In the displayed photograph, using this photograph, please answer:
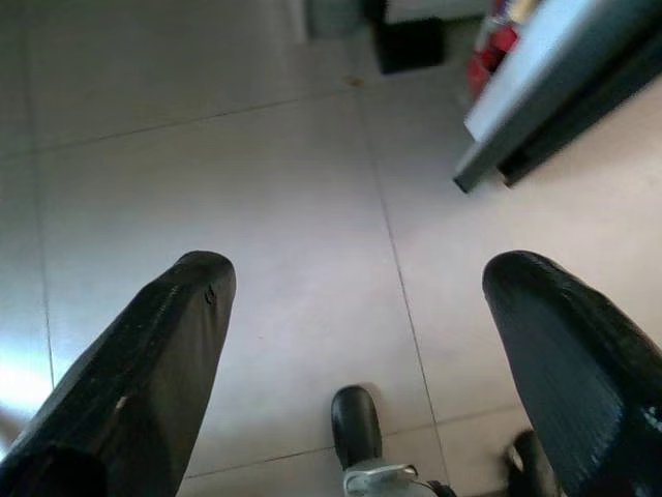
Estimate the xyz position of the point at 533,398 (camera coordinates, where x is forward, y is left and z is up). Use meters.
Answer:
(0.084, -0.040, -0.030)

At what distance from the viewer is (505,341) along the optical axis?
0.098 metres

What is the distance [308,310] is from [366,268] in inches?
4.59

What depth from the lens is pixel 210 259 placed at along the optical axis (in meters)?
0.094

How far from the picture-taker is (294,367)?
67.5 cm

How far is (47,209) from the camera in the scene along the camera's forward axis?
0.722m

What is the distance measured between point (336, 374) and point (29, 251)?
1.811ft

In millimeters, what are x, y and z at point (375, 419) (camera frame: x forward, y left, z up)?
(630, -62, -255)

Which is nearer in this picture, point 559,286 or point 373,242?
point 559,286

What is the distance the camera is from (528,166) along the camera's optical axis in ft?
1.997

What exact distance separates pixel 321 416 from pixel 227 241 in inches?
12.67

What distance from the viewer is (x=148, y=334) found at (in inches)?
2.59

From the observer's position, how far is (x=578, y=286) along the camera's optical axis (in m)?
0.077

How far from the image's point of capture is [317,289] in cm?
69.4

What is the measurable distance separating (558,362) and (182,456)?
6.9 cm

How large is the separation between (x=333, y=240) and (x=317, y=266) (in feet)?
0.168

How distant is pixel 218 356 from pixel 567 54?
426 mm

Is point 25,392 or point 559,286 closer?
point 559,286

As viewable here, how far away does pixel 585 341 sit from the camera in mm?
67

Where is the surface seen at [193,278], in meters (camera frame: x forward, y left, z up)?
(0.082, 0.027, -0.006)

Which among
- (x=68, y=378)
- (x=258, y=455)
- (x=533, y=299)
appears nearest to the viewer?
(x=68, y=378)

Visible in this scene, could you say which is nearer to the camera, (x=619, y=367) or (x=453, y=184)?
(x=619, y=367)

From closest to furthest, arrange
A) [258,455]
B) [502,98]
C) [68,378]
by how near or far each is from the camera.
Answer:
[68,378] → [502,98] → [258,455]
